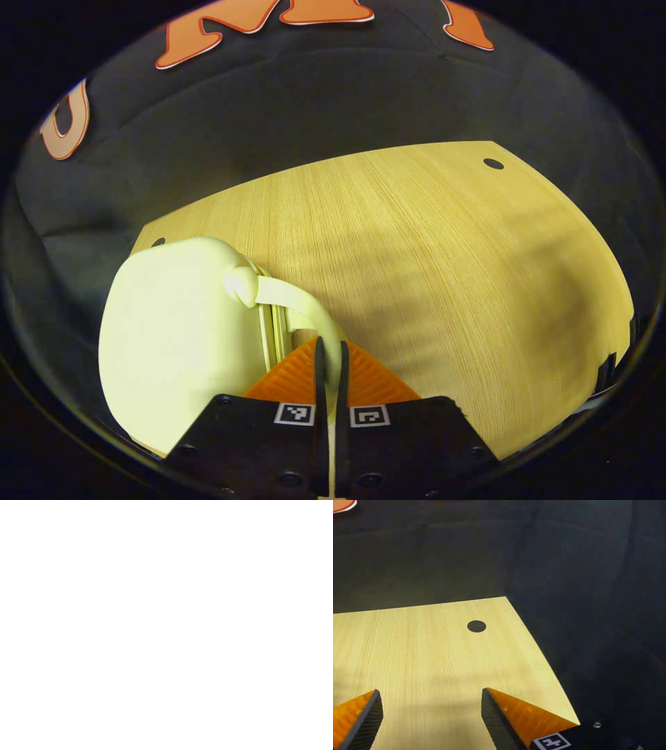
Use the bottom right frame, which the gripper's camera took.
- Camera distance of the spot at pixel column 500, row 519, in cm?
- Around 49.1cm.
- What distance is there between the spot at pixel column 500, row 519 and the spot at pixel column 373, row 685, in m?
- Around 0.560m, point to point.
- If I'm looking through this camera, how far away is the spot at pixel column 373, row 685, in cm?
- Maybe 40.0cm.
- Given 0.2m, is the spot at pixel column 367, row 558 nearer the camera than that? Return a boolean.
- false
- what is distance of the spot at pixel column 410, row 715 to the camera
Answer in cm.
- Close to 36.4cm.
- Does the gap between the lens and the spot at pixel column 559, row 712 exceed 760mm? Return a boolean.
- false
